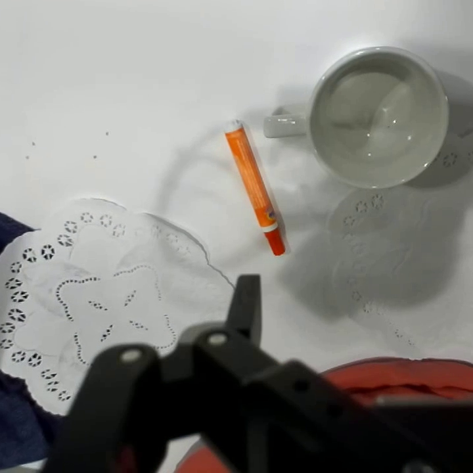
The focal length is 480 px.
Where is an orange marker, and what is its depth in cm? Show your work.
Pixel: (256, 188)
Opposite edges: (230, 121), (281, 254)
Apparent size = sqrt((281 - 230)**2 + (254 - 121)**2) = 142 px
Real size ~ 13.4 cm
Distance = focal length * real size / apparent size = 480 * 13.4 / 142 = 45.3 cm
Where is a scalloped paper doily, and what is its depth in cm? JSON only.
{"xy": [104, 296], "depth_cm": 48.2}
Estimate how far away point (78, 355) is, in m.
0.50
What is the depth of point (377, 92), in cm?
39.3
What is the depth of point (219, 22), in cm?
38.1
